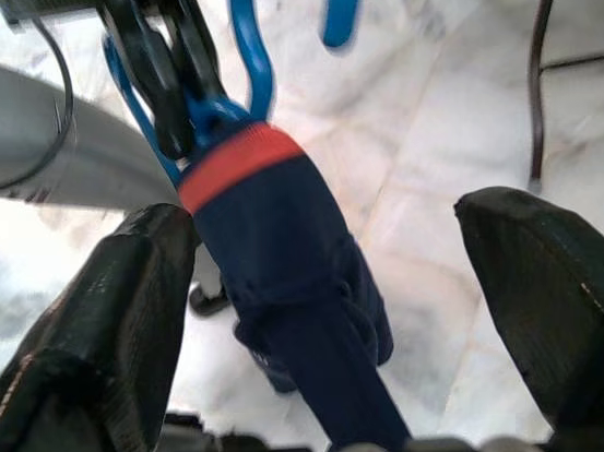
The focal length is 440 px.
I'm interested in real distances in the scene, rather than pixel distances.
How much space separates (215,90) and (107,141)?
0.566ft

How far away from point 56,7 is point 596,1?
1009 mm

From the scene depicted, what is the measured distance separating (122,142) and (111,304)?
307 millimetres

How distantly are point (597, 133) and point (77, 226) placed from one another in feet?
3.368

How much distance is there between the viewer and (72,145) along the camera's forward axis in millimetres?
305

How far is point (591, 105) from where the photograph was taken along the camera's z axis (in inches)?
31.63

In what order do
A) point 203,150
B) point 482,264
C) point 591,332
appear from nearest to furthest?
point 591,332, point 482,264, point 203,150

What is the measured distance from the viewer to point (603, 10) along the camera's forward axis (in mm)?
850

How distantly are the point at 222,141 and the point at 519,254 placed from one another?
0.119m

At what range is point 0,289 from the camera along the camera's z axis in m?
0.898

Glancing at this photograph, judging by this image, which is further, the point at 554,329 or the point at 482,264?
the point at 482,264

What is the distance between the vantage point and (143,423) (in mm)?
67

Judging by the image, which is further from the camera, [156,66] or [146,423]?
[156,66]

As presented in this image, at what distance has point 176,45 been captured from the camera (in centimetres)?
18.9

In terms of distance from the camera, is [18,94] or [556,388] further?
[18,94]

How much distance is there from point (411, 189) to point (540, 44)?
377 mm

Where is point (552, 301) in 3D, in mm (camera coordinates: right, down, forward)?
(39, 12, 68)

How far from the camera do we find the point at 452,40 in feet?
2.948

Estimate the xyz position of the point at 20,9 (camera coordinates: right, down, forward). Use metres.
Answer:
(-0.117, -0.090, 0.186)

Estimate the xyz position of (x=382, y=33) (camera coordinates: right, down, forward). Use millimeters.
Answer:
(170, -405, 935)

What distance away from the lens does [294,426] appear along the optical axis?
2.208ft

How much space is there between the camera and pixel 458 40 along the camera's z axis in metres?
0.896

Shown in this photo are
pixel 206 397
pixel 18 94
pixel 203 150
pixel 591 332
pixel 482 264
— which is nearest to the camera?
pixel 591 332
